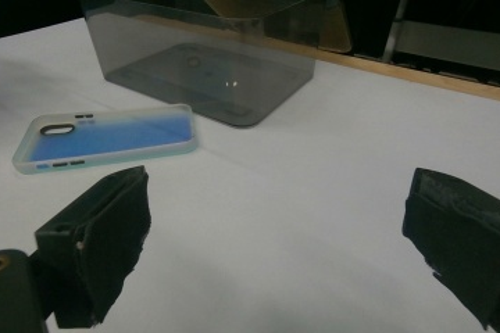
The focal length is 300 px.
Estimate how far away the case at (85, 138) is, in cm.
26.1
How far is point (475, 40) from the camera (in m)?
1.371
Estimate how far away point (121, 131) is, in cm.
28.4
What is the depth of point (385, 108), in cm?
32.1
